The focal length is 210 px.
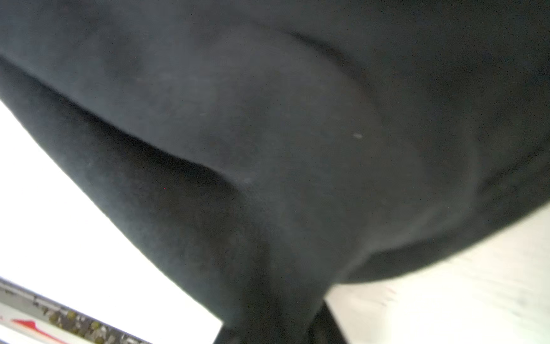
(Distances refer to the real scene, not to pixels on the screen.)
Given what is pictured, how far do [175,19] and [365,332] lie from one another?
139mm

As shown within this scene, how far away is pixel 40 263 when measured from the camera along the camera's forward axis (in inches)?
4.75

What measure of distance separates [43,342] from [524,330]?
9.76 inches

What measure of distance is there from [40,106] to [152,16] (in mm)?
54

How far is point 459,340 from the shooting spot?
0.092 m

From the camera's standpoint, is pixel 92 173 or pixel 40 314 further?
pixel 40 314

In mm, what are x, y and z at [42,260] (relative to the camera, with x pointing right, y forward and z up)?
(-128, 120, -46)

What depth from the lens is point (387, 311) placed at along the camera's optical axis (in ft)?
0.311

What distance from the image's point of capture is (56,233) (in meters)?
0.115

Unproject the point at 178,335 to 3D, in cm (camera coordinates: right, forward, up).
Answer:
(-5.2, 11.6, -8.3)

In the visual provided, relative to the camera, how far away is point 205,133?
7.0cm

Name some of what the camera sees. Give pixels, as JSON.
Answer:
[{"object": "black shorts", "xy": [272, 116]}]

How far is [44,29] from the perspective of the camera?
0.072m

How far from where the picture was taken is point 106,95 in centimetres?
7.3

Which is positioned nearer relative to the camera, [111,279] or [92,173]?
[92,173]

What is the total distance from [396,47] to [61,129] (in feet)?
0.383

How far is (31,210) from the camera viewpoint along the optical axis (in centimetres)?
11.4
